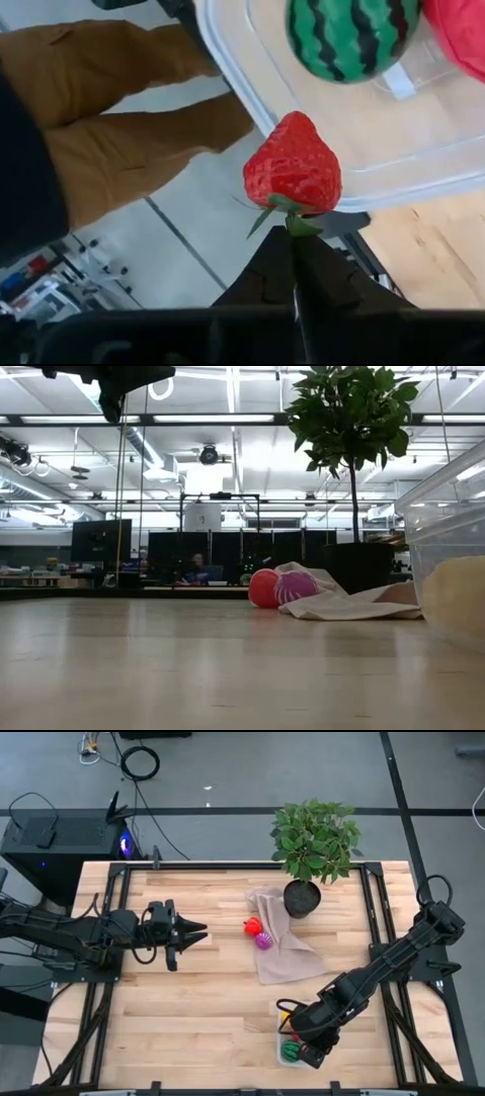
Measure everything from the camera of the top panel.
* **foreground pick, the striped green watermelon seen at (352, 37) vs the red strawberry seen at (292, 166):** red strawberry
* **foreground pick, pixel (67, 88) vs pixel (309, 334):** pixel (309, 334)
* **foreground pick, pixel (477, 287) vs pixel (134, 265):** pixel (477, 287)
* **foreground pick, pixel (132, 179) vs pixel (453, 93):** pixel (453, 93)
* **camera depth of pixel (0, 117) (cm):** 54
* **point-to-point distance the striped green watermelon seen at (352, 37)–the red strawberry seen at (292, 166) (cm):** 7
